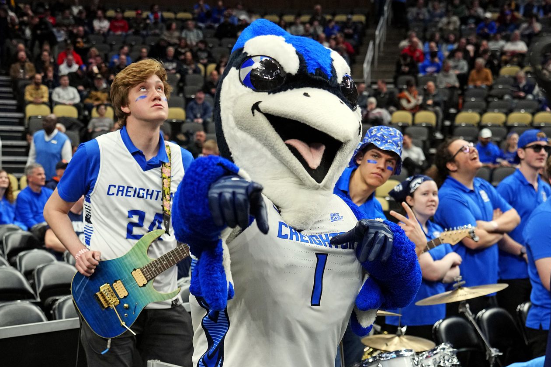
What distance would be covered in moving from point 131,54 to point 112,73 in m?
1.36

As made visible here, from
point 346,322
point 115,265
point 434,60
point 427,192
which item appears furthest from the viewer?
point 434,60

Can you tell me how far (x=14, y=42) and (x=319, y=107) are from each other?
45.9 feet

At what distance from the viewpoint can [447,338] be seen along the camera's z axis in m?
3.95

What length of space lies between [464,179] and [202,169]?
3.36 metres

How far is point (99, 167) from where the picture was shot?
9.06 ft

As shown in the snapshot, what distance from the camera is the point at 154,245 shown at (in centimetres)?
281

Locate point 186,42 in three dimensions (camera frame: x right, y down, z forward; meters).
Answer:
(-2.04, -3.23, 15.48)

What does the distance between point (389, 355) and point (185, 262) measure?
188 centimetres

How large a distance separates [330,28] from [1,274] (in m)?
14.0

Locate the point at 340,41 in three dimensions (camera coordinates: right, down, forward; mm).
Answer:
(1551, -3383, 16107)

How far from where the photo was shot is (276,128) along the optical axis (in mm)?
1790

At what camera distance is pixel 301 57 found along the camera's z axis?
5.90ft

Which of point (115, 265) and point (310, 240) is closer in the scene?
point (310, 240)

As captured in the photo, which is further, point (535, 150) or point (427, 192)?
point (535, 150)

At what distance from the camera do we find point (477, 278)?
174 inches

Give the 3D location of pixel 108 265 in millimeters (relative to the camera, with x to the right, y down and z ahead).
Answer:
(-684, 334, 2764)

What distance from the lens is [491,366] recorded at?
12.8ft

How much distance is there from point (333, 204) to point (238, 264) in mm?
340

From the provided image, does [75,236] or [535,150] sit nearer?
[75,236]

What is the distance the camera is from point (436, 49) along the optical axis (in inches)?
606

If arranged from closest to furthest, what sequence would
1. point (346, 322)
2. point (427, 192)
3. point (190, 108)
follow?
point (346, 322) → point (427, 192) → point (190, 108)

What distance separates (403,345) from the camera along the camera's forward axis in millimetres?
3528
